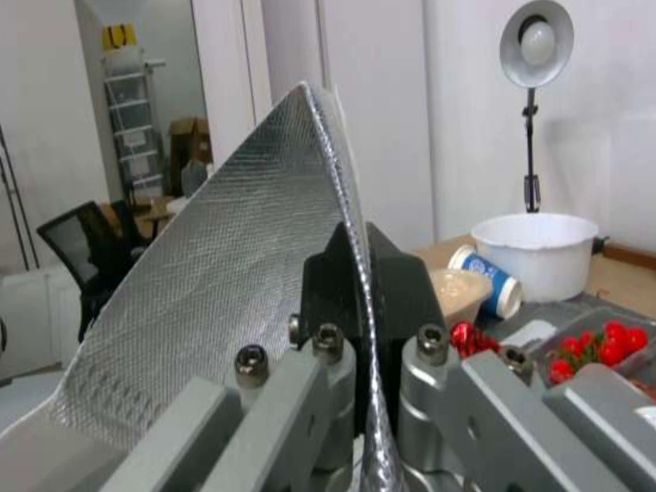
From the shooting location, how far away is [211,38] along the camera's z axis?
3.332ft

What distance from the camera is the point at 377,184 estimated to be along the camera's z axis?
1.384 m

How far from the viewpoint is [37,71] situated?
2861mm

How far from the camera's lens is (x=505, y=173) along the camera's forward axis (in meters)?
1.189

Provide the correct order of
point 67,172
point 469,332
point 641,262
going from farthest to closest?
point 67,172 > point 641,262 > point 469,332

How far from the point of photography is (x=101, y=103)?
329.5 cm

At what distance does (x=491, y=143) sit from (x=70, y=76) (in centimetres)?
315.7

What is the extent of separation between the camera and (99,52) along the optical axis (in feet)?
11.121

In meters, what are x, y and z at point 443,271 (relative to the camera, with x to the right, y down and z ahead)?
(0.211, 0.035, 0.716)

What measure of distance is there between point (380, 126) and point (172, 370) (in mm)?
1243

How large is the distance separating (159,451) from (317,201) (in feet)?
0.362

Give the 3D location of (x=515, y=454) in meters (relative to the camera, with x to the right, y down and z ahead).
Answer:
(0.033, 0.027, 0.068)

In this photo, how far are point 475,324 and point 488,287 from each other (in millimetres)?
71

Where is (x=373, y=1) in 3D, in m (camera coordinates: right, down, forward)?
(0.147, -0.590, 1.224)

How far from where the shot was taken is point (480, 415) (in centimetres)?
7.6

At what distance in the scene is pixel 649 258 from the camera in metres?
0.792

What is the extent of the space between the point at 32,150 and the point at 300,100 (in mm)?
3599

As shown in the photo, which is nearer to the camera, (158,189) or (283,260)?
(283,260)

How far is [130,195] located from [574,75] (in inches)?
147.73

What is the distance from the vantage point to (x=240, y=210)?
0.542 feet

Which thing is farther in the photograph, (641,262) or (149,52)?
(149,52)

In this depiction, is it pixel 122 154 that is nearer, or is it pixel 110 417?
pixel 110 417

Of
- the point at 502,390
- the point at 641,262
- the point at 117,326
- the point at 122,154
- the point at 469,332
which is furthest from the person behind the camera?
the point at 122,154
